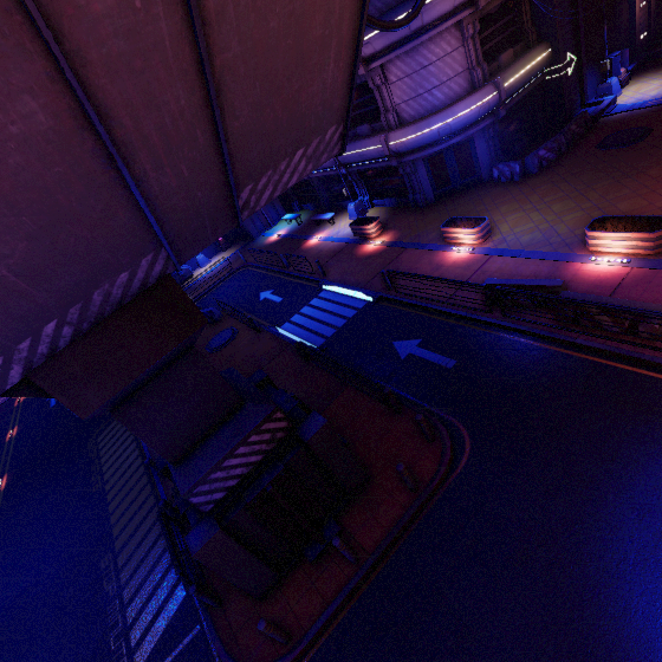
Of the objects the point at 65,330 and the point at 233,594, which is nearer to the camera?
the point at 65,330

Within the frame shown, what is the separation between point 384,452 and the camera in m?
10.9

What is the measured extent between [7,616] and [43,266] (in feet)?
50.7

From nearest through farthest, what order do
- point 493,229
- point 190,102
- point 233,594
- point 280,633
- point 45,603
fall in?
point 190,102, point 280,633, point 233,594, point 45,603, point 493,229

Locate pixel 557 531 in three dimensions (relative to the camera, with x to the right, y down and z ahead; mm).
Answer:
(4710, 4172, 7776)

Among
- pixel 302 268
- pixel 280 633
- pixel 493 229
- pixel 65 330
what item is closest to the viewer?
pixel 65 330

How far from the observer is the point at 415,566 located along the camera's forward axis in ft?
27.8

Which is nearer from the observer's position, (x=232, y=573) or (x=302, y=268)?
(x=232, y=573)

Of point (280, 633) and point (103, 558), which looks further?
point (103, 558)

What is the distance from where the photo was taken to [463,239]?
57.3ft

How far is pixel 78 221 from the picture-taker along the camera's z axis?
4.75 m

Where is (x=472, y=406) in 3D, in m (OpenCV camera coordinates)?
(4.13, 2.20, 11.01)

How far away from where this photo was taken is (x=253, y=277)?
27.7 metres

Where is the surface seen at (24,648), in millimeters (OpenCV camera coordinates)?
(-9536, 9870, 11660)

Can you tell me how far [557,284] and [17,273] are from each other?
1292 centimetres

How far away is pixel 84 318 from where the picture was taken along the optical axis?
19.8 ft

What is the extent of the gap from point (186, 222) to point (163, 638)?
10.7 m

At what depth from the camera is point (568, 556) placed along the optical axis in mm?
7388

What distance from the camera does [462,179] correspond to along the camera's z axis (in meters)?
21.9

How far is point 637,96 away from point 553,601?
26.4 metres

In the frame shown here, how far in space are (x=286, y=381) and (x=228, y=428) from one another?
23.9 ft

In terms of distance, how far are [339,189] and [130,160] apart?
26021mm

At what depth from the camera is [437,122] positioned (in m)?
18.9
